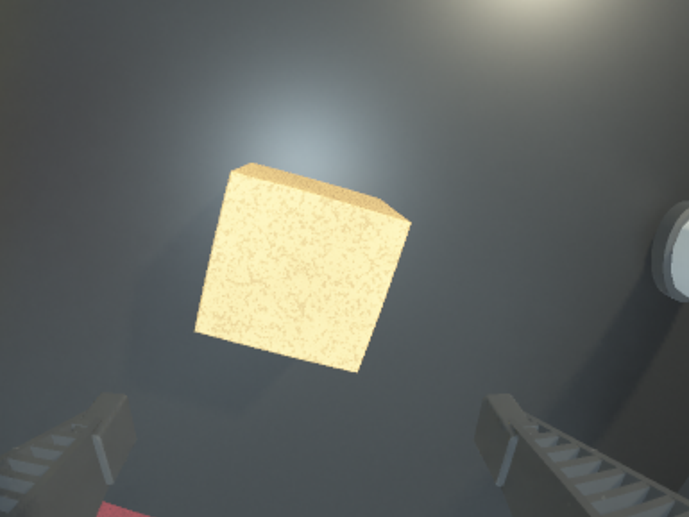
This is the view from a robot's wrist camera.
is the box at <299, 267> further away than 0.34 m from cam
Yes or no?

no

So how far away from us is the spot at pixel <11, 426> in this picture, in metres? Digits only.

0.316

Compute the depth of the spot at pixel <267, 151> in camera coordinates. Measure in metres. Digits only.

0.279

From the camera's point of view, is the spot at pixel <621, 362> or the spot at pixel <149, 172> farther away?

spot at pixel <621, 362>

